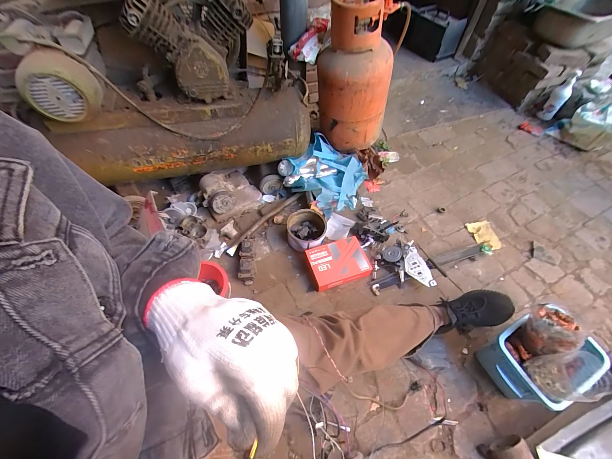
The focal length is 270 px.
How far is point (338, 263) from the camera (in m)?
0.964
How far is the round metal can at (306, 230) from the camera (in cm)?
105.3
